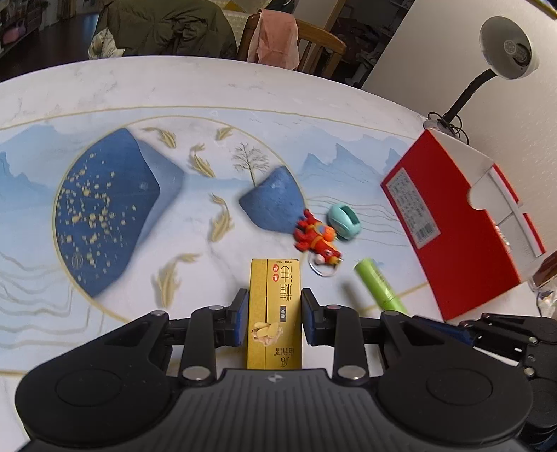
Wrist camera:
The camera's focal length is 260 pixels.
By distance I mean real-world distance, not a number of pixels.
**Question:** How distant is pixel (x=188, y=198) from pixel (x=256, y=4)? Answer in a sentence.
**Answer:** A straight line from pixel (x=256, y=4) to pixel (x=188, y=198) would be 207.4cm long.

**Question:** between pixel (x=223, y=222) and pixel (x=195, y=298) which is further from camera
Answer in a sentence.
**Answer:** Between pixel (x=223, y=222) and pixel (x=195, y=298), the more distant from the lens is pixel (x=223, y=222).

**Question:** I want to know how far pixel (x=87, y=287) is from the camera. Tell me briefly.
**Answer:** Pixel (x=87, y=287) appears at a camera distance of 15.6cm.

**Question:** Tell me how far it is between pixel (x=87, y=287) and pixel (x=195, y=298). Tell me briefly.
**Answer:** A string stretched from pixel (x=87, y=287) to pixel (x=195, y=298) would measure 8.6cm.

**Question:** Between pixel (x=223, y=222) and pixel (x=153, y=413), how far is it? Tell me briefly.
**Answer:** From pixel (x=153, y=413) to pixel (x=223, y=222) it is 19.6cm.

